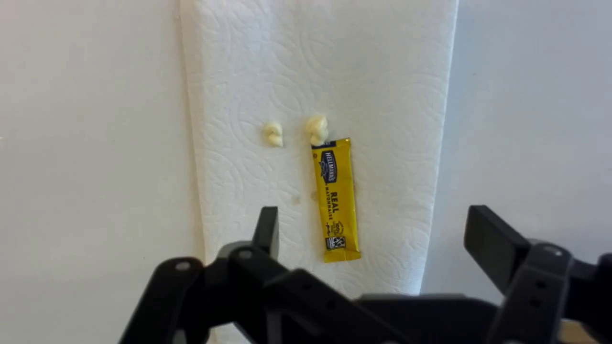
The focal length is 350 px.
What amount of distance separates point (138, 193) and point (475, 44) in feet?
0.883

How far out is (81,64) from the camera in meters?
0.246

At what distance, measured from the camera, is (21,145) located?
26.6 centimetres

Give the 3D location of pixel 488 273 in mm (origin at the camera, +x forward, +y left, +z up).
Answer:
(141, -72, -40)

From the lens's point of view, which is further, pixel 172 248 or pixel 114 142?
pixel 172 248

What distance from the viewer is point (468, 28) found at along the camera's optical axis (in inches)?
9.19

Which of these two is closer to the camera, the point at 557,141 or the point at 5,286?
the point at 557,141

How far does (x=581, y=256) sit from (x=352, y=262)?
0.186 meters

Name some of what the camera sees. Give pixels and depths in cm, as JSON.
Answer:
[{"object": "folded white paper towel", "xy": [378, 72], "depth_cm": 23.3}, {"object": "yellow snack", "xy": [337, 205], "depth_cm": 27.1}]

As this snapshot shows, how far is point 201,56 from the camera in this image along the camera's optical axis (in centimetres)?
23.9

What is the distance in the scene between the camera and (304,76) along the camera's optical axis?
242mm

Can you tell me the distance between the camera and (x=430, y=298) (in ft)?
0.318

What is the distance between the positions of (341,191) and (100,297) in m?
0.232

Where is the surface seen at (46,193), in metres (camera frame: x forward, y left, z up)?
(0.278, 0.207, -0.015)

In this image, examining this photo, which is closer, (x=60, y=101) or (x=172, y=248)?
(x=60, y=101)

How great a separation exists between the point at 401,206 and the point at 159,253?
201 mm

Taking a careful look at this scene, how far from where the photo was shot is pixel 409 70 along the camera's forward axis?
0.226 meters

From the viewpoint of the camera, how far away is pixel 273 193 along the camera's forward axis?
27.2 cm
